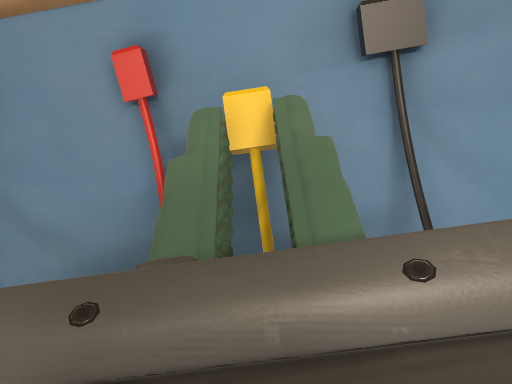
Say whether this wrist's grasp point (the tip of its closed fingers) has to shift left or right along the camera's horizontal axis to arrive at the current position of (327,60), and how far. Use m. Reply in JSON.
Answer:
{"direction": "right", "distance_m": 0.031}

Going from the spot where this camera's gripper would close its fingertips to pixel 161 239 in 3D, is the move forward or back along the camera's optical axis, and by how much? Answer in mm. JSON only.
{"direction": "back", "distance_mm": 57}

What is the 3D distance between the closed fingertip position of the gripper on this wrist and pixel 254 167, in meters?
0.01

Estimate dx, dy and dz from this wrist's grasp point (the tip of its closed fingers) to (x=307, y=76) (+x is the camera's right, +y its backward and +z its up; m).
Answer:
(0.023, -0.038, 0.026)

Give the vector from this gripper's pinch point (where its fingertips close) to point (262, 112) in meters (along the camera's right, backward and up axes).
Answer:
(0.004, 0.001, 0.005)

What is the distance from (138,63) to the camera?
19.2 centimetres

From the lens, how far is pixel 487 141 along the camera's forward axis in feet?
0.67

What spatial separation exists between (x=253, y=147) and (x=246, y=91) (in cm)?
1.9

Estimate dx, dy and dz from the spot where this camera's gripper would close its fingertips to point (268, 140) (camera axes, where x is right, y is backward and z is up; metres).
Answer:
(0.006, 0.002, -0.004)

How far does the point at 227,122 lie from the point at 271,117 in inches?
0.58

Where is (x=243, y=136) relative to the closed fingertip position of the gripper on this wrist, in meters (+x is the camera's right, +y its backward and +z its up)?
(-0.003, 0.001, -0.003)

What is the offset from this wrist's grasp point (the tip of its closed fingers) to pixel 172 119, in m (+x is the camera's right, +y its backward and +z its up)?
(-0.034, -0.042, 0.009)

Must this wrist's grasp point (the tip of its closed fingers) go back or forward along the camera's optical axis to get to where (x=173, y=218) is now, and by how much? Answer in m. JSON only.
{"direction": "back", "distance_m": 0.052}

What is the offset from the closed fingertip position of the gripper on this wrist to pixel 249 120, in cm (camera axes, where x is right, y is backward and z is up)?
(-0.1, 0.1, 0.2)

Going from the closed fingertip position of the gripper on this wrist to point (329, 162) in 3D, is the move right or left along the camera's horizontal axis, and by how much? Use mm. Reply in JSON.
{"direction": "right", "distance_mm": 20}

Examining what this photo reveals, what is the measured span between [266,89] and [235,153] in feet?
0.08

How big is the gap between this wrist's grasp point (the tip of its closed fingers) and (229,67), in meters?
0.05

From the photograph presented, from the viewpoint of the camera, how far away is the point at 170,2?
7.71 inches

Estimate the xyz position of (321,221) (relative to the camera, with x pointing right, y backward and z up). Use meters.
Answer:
(0.014, -0.102, -0.006)

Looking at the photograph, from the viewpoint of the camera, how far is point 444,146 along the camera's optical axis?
204 millimetres
